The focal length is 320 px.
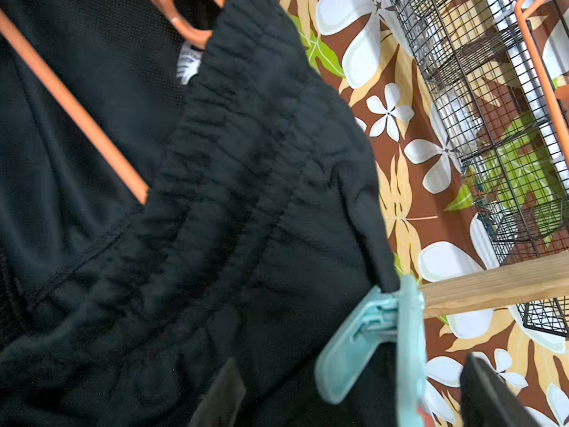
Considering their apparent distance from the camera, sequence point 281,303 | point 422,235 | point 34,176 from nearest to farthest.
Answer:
point 281,303 → point 34,176 → point 422,235

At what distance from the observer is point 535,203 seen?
1.465 feet

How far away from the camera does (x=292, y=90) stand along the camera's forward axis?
107 mm

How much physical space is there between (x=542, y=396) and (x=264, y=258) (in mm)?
675

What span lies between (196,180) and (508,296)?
315 mm

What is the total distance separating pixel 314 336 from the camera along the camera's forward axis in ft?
0.41

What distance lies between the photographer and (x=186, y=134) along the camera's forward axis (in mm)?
103

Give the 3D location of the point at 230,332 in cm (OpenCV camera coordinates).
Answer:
(-1.9, 4.0, 12.5)

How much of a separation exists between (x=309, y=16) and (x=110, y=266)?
66.6 cm

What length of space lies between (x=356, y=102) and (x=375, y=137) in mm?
75

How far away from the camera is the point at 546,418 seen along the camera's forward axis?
0.52 m

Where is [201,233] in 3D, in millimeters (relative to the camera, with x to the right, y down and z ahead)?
(-26, 6, 110)

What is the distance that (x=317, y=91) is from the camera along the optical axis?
11.1 cm

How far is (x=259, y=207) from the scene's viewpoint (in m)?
0.11

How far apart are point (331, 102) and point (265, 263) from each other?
5.9 centimetres

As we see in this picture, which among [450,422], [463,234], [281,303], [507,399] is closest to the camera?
[507,399]

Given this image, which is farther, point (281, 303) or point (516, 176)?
point (516, 176)

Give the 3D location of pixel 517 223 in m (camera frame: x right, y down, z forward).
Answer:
(0.384, 0.016, 0.471)

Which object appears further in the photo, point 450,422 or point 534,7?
point 450,422

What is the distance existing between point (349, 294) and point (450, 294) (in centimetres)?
27.2

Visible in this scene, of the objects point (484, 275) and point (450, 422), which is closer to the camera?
point (484, 275)

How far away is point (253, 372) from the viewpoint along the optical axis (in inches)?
5.00

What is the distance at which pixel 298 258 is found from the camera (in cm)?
12.0
